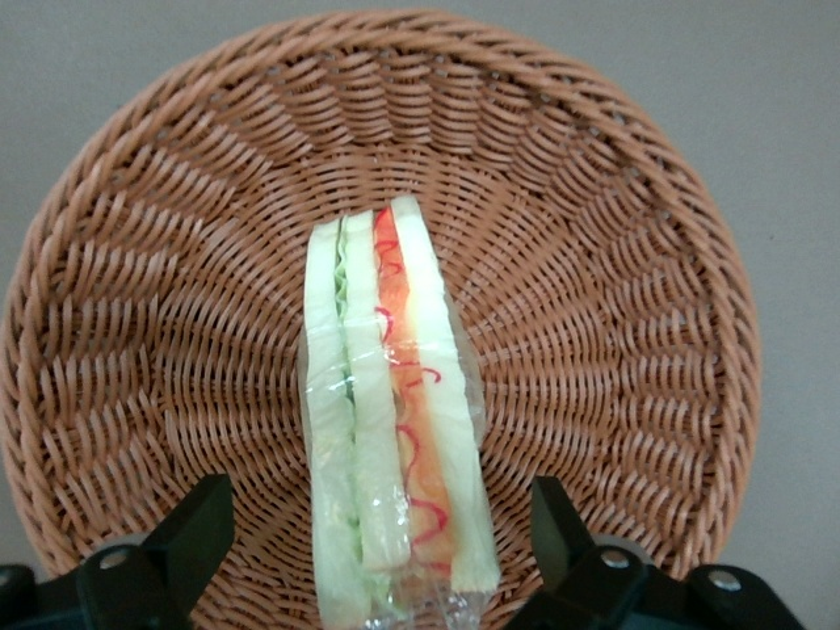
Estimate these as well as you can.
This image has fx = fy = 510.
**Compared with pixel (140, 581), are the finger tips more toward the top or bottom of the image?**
Top.

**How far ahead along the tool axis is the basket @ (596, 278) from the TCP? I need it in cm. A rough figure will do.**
8 centimetres.

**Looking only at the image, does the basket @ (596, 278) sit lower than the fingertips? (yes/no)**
No.

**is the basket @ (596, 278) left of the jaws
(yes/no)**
No.

